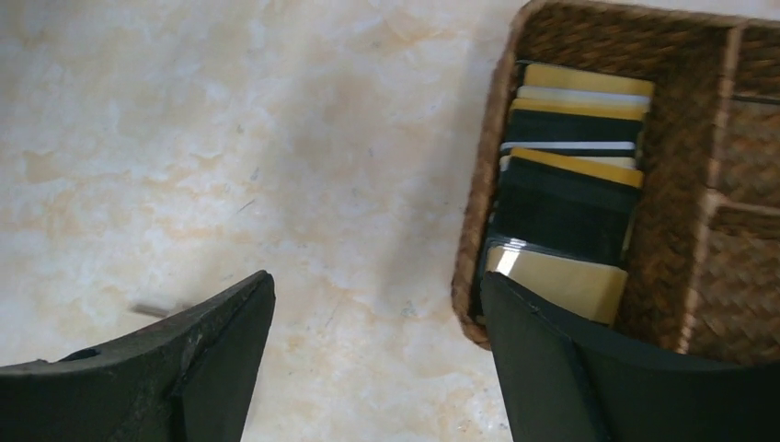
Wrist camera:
Q: How far do the fingertips need to slide left or right to match up with the brown woven tray located at (477, 230) in mm? Return JSON. Count right as positive.
A: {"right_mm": 50}
Q: how far ahead of the gripper tips is the brown woven tray located at (477, 230) along its axis
Report lengths in mm. Return JSON.
A: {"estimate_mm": 50}
